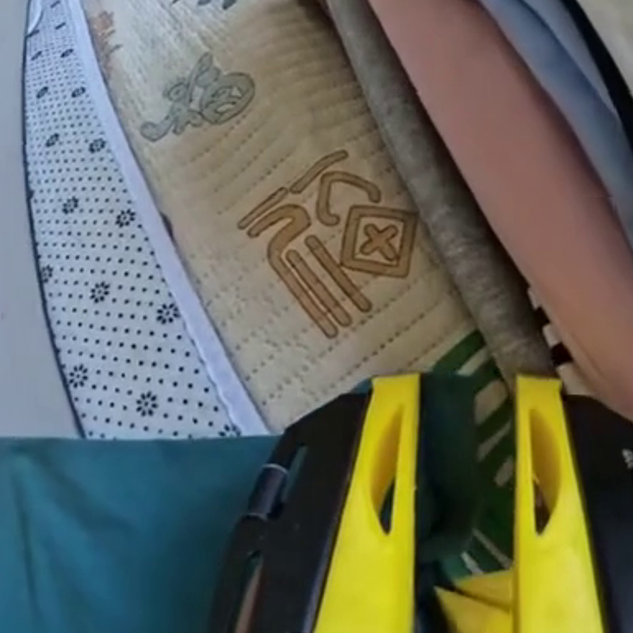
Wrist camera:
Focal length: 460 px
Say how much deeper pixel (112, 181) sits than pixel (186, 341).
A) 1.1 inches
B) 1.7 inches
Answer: B
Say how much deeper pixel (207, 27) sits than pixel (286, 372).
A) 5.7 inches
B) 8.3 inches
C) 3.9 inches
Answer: C
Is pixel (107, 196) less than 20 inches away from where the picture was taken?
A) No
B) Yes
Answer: B
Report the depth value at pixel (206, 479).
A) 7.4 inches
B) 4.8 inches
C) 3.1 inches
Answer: A
